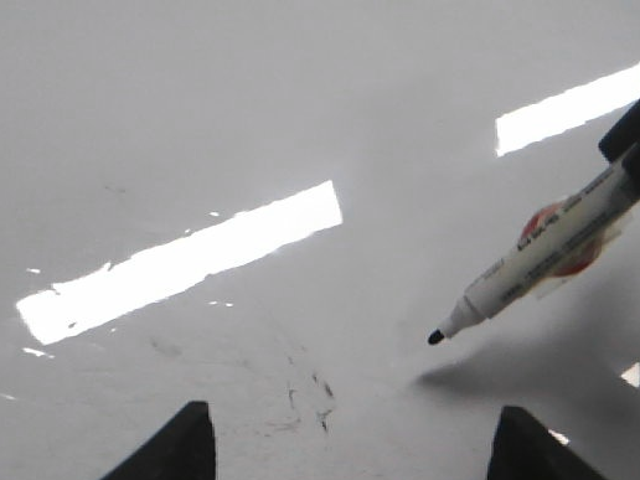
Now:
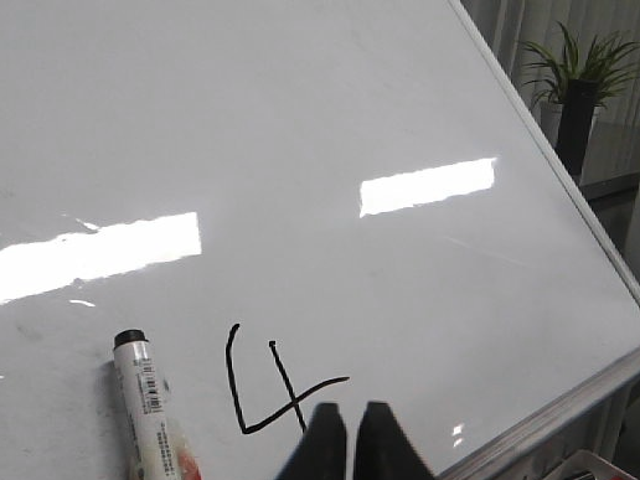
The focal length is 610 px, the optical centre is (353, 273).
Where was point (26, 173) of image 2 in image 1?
[137, 163]
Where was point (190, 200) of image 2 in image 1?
[321, 163]
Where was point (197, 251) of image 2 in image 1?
[338, 221]
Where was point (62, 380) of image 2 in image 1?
[211, 398]
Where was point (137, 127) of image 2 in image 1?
[249, 88]
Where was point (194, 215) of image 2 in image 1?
[329, 183]
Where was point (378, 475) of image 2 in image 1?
on the gripper
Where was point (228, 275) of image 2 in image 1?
[379, 246]
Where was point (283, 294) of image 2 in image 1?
[448, 258]
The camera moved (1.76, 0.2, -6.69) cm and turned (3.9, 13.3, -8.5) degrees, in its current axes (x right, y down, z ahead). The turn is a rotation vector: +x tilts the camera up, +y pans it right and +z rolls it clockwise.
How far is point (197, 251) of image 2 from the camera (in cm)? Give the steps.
Same point in image 1: (338, 221)
Lens distortion: small
Without the rotation = (338, 221) rotated by (-3.9, -13.3, 8.5) degrees = (199, 249)
Shift in x = 199 - 197 = 2 px, too small to triangulate
Estimated depth ≈ 34.1 cm
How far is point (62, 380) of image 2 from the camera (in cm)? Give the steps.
Same point in image 1: (211, 398)
Lens distortion: small
Without the rotation = (211, 398) rotated by (-3.9, -13.3, 8.5) degrees = (24, 419)
Shift in y = 419 - 380 = 39 px
Pixels from centre = 419 - 273 = 146 px
Depth = (focal length * move down - pixels from centre * move ahead) / shift = (610 * 0.2 - 146 * (-6.69)) / 39 = (122 - (-976.74)) / 39 = 1098.74 / 39 = 28.2 cm
